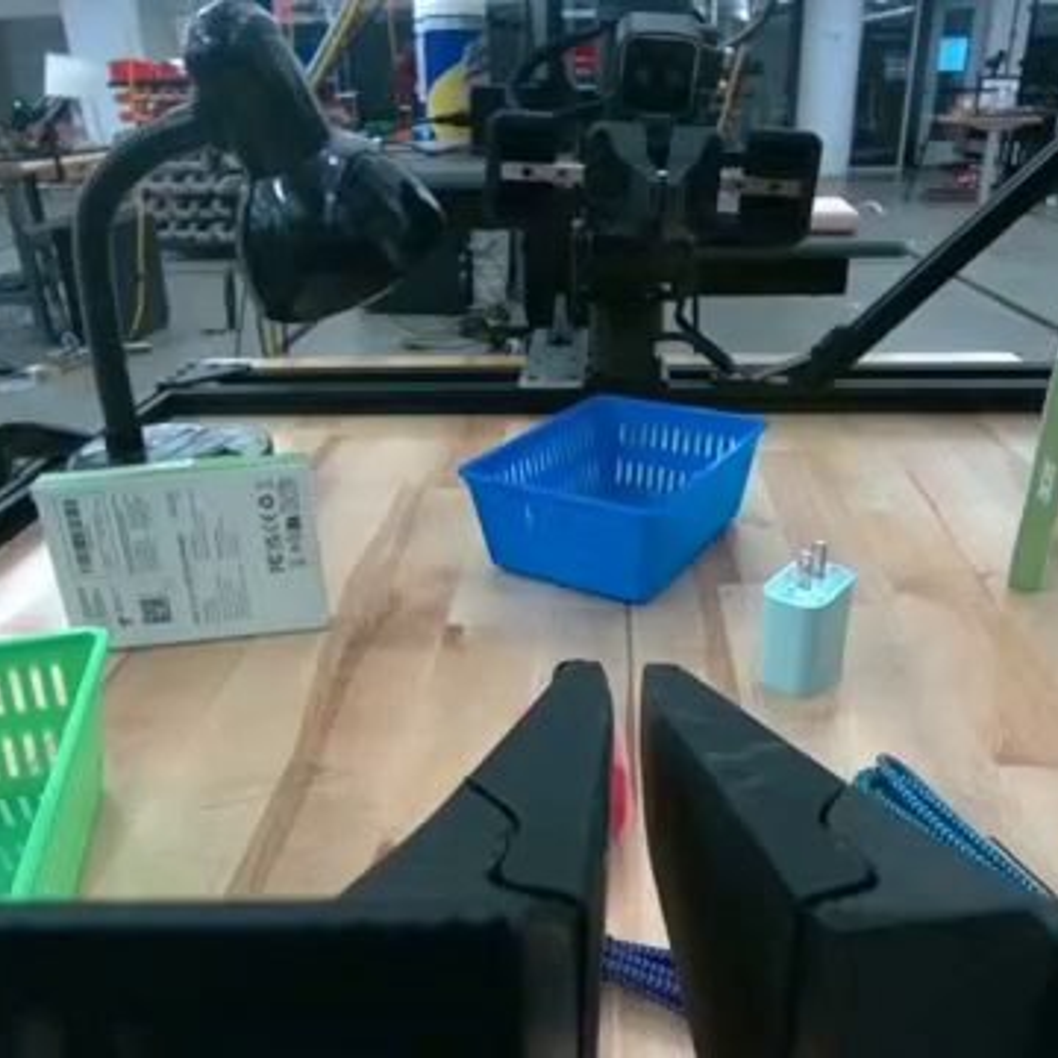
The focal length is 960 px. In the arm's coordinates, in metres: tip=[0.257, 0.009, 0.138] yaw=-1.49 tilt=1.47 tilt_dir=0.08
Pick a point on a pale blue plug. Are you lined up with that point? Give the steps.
Pale blue plug: pixel (806, 624)
Where the gripper would land if lowered vertically: below the picture
Error right in the picture ≈ 0.096 m
Error up in the picture ≈ 0.241 m
Picture right, in the arm's axes = (cos(yaw), sin(yaw)) = (cos(-1.49), sin(-1.49)) = (0.081, -0.997)
Picture up, in the arm's axes = (-sin(yaw), cos(yaw)) = (0.997, 0.081)
Move = error right · picture right + error up · picture up = 0.096 · (0.081, -0.997) + 0.241 · (0.997, 0.081) = (0.248, -0.076) m
New position = tip + move = (0.257, 0.009) + (0.248, -0.076) = (0.505, -0.067) m
Length of the move = √(0.248² + (-0.076)²) = 0.259 m
Lined up (within 0.02 m)? 0.259 ≥ 0.02, so no
